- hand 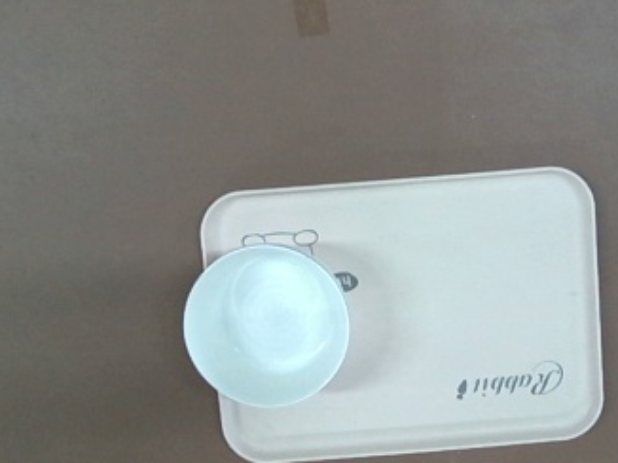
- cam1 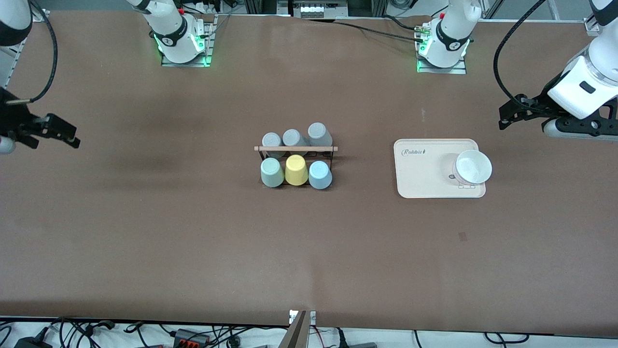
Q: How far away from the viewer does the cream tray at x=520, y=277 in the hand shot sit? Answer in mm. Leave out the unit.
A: 580
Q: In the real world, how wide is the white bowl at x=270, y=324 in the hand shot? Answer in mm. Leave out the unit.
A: 119
